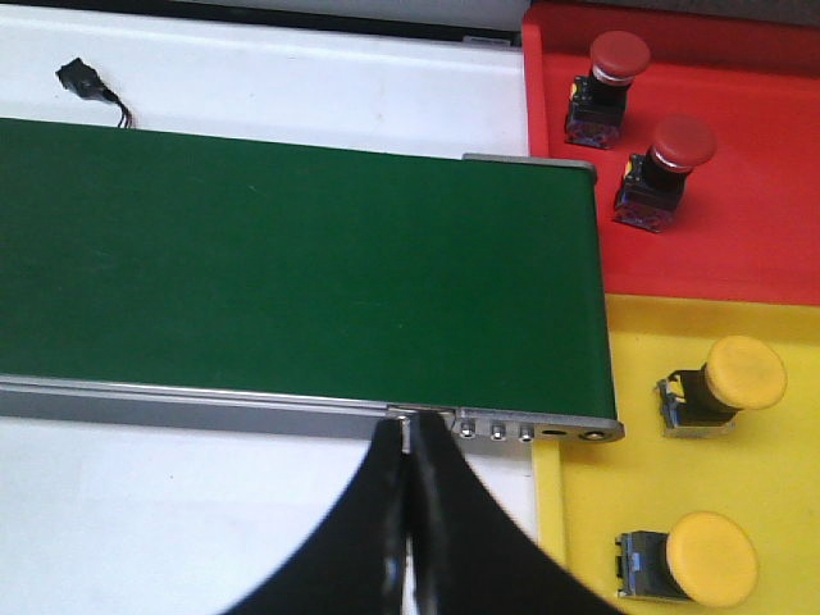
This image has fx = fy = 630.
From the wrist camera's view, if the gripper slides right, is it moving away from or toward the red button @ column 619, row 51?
Toward
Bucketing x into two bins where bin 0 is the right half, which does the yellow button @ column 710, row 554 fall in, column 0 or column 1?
Column 0
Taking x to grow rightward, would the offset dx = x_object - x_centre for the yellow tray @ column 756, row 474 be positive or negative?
Positive
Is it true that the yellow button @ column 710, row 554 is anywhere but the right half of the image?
No
